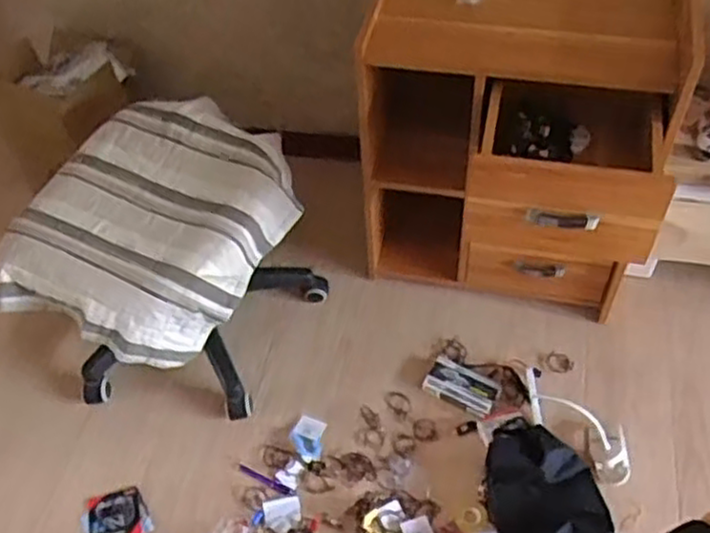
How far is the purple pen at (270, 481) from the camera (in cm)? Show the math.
Edge pixels: (238, 464), (292, 495)
Real size parallel to the image plane ≈ 11.9 cm
Apparent size = √((292 − 238)² + (495 − 464)²) = 62 px
Focal length ≈ 740 px
Distance = focal length × real size / apparent size = 740 × 11.9 / 62 = 142.0 cm
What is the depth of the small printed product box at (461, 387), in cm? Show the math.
Edge pixels: (428, 370), (495, 403)
Real size parallel to the image plane ≈ 15.2 cm
Apparent size = √((495 − 428)² + (403 − 370)²) = 75 px
Distance = focal length × real size / apparent size = 740 × 15.2 / 75 = 150.0 cm
